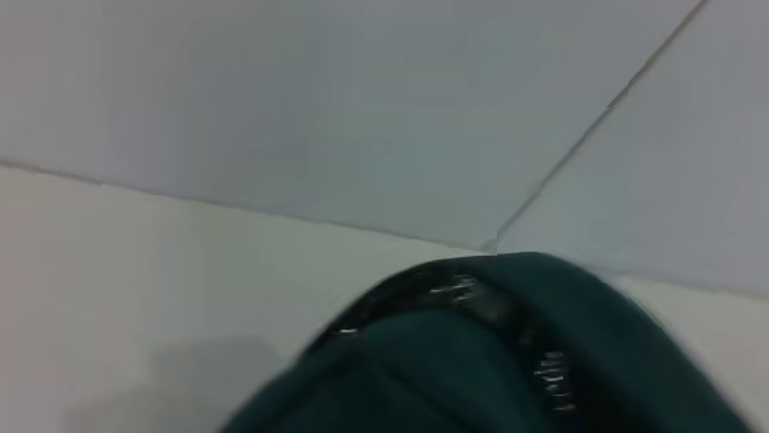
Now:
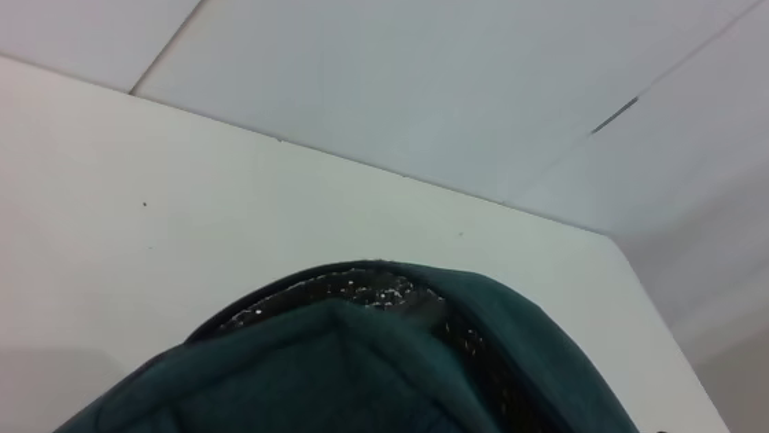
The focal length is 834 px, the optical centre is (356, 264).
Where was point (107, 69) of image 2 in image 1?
[460, 235]
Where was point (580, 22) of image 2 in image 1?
out of view
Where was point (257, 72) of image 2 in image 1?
[590, 225]
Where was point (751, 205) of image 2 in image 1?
out of view
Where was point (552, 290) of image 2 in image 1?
out of view
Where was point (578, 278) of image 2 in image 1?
out of view
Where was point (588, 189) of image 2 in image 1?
out of view
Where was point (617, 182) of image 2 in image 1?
out of view
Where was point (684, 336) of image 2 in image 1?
out of view
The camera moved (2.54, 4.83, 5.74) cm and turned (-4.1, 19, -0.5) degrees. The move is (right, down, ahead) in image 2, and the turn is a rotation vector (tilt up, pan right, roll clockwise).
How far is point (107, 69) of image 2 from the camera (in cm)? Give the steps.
Match in image 1: (460, 235)
Lens distortion: small
With the camera's turn undone = (460, 235) rotated by (4.1, -19, 0.5) degrees = (181, 173)
Shift in y = 173 - 69 = 104 px
Pixels from centre = 173 - 264 = -91 px
Depth = (focal length · move down - pixels from centre · move ahead) / shift = (834 · 4.83 - (-91) · 5.74) / 104 = (4028.22 - (-522.34)) / 104 = 4550.56 / 104 = 43.8 cm
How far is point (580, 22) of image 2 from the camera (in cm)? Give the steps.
Match in image 1: out of view, so can't triangulate
Depth ≈ 54.7 cm
